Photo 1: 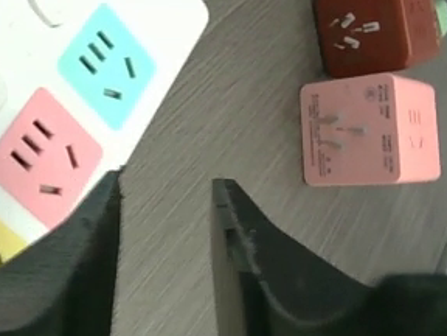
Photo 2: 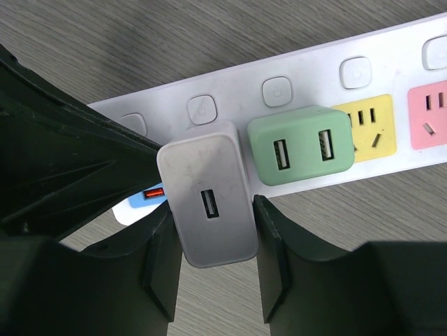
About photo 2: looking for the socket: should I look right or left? right
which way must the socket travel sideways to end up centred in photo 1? right
